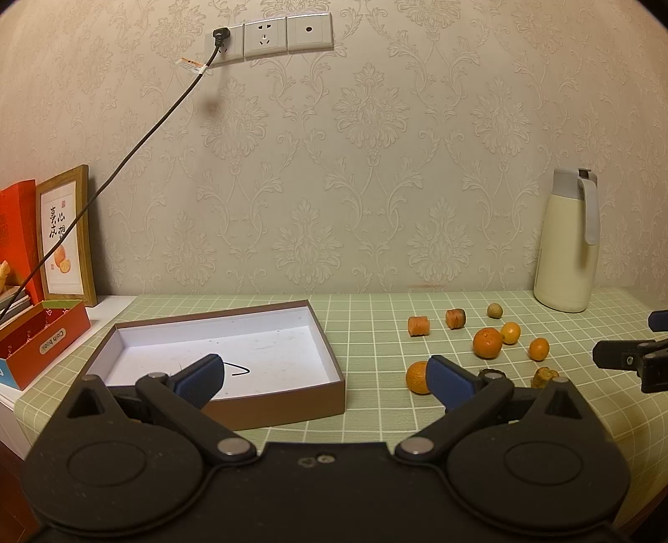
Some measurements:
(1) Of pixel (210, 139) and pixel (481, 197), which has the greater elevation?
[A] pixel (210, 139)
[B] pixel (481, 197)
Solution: A
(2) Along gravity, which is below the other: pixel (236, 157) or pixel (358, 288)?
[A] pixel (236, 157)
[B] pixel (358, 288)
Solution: B
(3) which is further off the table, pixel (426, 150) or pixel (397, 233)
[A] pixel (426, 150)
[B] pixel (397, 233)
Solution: A
